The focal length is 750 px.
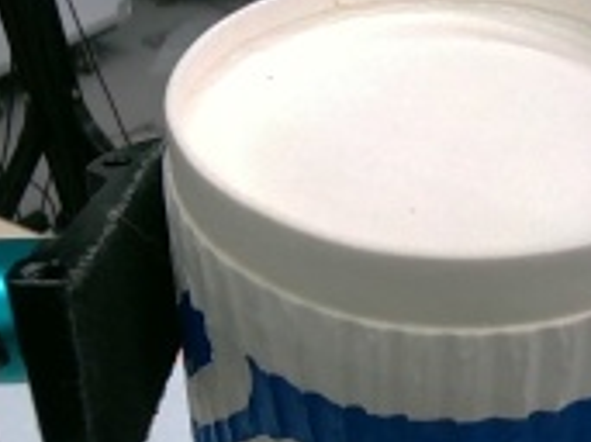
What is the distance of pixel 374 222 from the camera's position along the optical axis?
0.067m

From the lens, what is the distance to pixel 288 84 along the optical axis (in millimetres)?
86

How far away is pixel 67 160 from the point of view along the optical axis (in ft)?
5.248

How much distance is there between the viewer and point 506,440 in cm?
6.8

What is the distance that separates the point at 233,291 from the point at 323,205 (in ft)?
0.038

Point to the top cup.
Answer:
[454,385]

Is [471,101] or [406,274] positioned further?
[471,101]

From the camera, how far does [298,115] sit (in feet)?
0.269

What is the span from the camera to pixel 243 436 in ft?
0.265

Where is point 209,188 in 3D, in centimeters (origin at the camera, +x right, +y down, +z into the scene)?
(-0.8, -0.3, 6.9)

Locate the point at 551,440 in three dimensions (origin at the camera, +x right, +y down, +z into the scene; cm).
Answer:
(2.4, 2.1, 6.9)

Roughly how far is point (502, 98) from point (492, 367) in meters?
0.033

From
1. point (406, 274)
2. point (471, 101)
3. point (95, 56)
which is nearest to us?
point (406, 274)

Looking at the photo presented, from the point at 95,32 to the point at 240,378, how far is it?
2.547m

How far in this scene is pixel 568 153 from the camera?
7.4 centimetres

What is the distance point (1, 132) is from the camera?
2.113 meters

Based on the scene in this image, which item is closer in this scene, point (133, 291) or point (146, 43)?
point (133, 291)

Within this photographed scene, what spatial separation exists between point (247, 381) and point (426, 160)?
28mm
